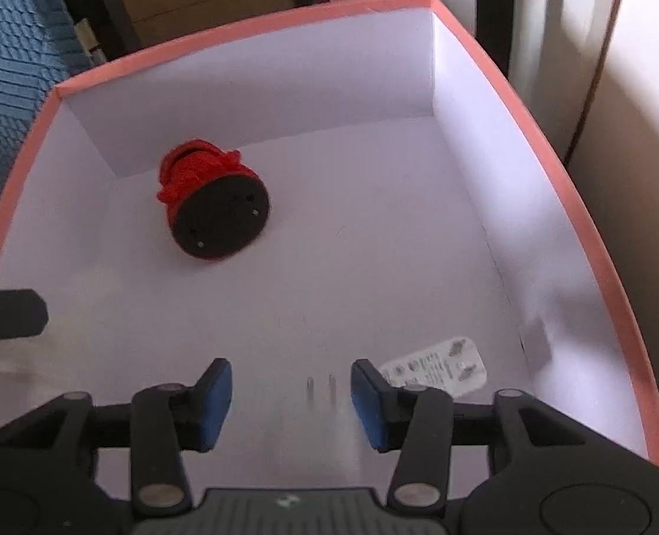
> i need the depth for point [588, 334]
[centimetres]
About 17.1 centimetres.
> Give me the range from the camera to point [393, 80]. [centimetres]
About 30.1 centimetres.
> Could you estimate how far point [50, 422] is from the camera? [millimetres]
About 72 millimetres.
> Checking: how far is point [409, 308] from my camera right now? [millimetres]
About 260 millimetres.
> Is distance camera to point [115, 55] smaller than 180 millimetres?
No.
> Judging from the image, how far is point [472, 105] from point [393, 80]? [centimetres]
About 7.2 centimetres.
